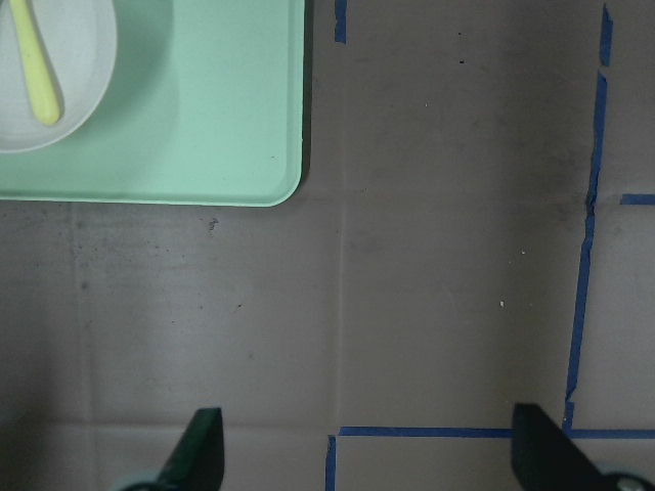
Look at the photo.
**How far away does pixel x=537, y=90 sit from the point where this was shot, in inches?**
~16.7 in

**Camera distance of pixel x=229, y=36, in inches?**
~16.3 in

**At what distance from the camera does pixel x=328, y=342 appear, in inches?**
~18.1 in

**How far does pixel x=581, y=48 lie from the point of view of this shot, in inches?**
~16.4 in

